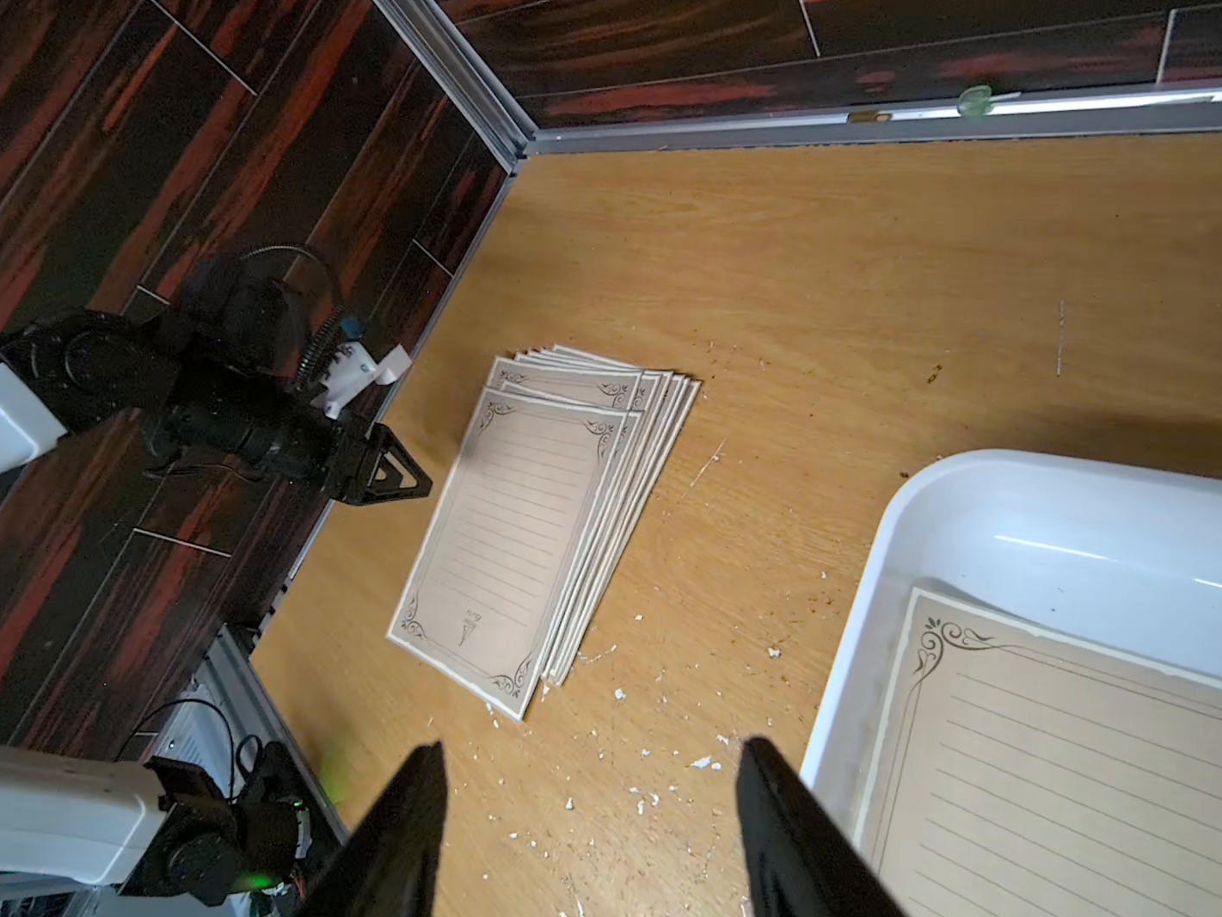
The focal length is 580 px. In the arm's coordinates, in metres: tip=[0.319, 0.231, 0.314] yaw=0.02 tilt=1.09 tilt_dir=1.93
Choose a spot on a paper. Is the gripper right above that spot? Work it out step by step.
Paper: at (1112, 808)
Where the gripper would land: (871, 797)
Gap right in the image ~ 0.102 m
Gap up in the image ~ -0.005 m
Image right, in the arm's axes = (cos(yaw), sin(yaw)) = (cos(0.02), sin(0.02)) = (1.000, 0.020)
Image up, in the arm's axes = (-sin(yaw), cos(yaw)) = (-0.020, 1.000)
Move = gap right * image right + gap up * image up = 0.102 * (1.000, 0.020) + (-0.005) * (-0.020, 1.000) = (0.102, -0.003) m
Target = tip + move = (0.319, 0.231) + (0.102, -0.003) = (0.421, 0.228) m
Distance to move = sqrt(0.102**2 + (-0.003)**2) = 0.102 m
Lined up (within 0.02 m)? 0.102 >= 0.02, so no
